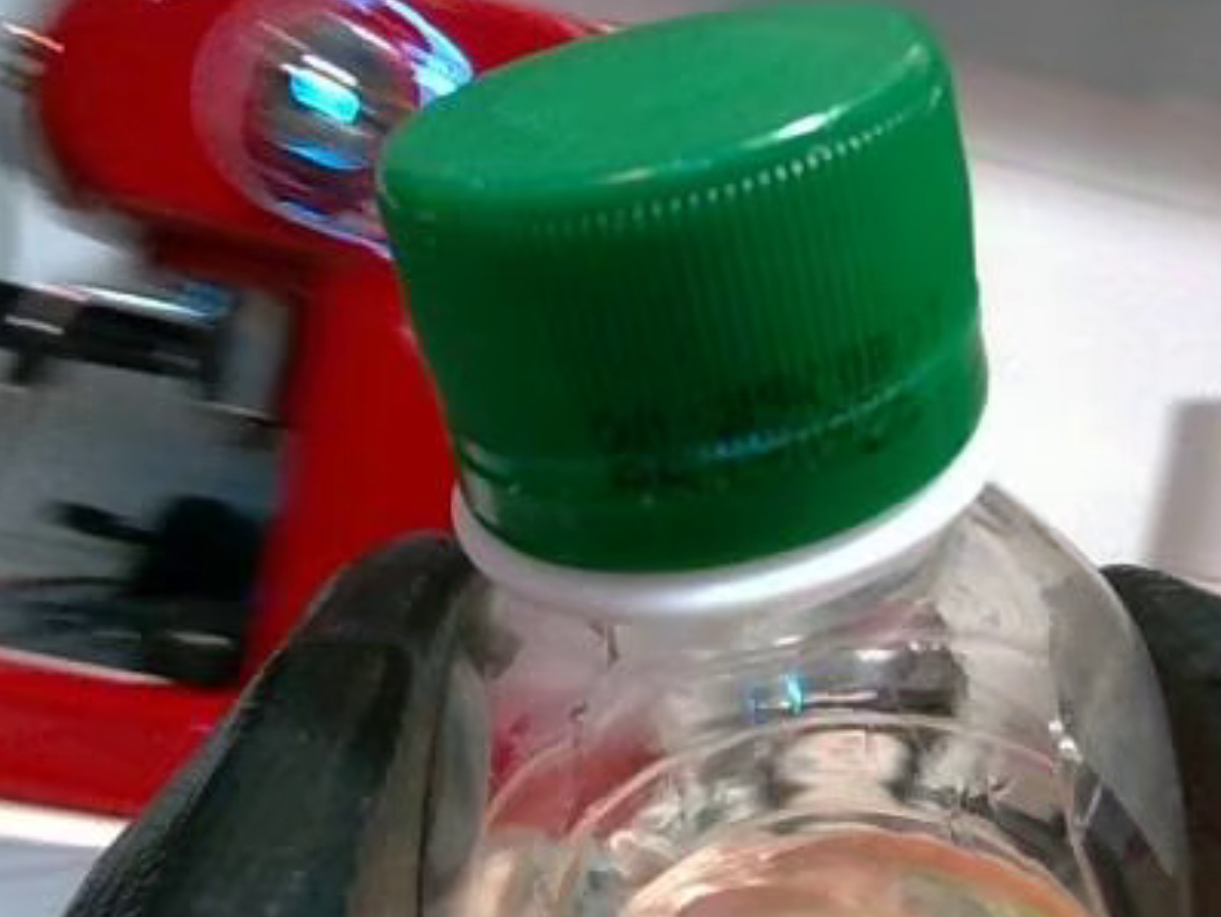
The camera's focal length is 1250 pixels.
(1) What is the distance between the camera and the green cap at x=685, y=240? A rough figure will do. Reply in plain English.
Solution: The green cap at x=685, y=240 lies at roughly 6 cm from the camera.
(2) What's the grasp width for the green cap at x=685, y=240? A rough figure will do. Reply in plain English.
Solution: The real width of the green cap at x=685, y=240 is roughly 3 cm.
